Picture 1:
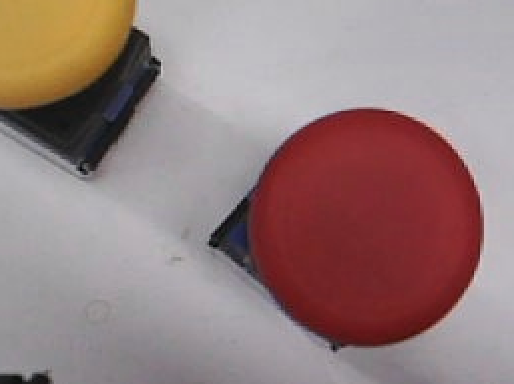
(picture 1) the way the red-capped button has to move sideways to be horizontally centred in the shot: left.
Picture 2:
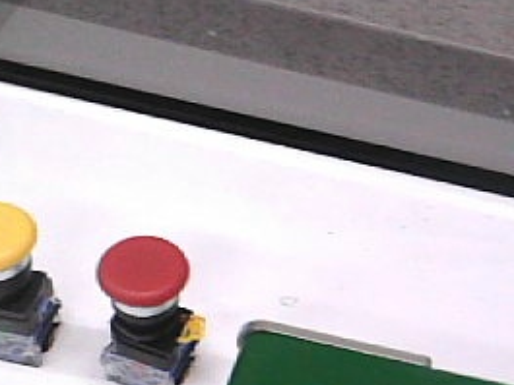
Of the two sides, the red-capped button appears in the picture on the left.
